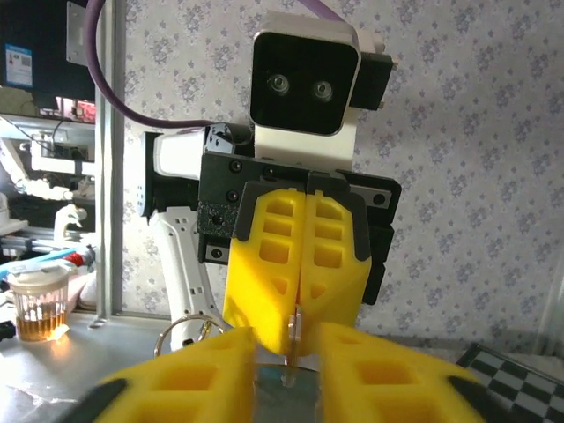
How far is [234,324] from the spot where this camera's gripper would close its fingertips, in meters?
0.034

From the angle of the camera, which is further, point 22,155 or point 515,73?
point 22,155

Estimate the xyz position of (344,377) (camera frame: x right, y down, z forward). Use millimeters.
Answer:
(12, 31, 65)

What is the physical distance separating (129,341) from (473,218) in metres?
0.760

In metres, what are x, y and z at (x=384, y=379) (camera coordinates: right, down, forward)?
(0.021, 0.035, 0.072)

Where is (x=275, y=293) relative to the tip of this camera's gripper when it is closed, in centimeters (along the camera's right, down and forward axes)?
(-0.3, -1.0, 1.3)

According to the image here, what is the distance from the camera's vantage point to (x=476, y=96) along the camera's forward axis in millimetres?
701

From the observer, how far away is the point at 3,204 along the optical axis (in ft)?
3.603

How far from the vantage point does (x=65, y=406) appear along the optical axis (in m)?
0.490

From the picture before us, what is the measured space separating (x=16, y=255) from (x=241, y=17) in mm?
973

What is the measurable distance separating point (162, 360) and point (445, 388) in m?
0.055

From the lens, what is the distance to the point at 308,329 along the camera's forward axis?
0.104m

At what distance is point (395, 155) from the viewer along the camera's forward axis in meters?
0.717

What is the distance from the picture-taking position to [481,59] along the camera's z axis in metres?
0.688

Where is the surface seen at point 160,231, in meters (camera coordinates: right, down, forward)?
(-0.169, 0.027, 0.475)

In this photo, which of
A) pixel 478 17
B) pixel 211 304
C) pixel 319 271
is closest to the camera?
pixel 319 271

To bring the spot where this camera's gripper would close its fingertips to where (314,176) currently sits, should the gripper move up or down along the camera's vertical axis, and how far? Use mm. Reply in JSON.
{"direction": "up", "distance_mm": 51}

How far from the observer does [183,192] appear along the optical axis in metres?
0.503

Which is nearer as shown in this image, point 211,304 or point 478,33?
point 211,304

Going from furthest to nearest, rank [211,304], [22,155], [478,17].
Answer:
[22,155], [478,17], [211,304]

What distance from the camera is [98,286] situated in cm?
71.9

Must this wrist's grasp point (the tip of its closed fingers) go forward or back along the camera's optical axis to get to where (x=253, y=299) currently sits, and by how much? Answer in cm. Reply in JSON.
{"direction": "forward", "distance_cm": 1.8}

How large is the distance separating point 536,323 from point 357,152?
23.95 inches

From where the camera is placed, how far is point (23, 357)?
581mm

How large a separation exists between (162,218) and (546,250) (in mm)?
831

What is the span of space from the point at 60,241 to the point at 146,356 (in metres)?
0.666

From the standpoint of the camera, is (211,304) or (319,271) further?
(211,304)
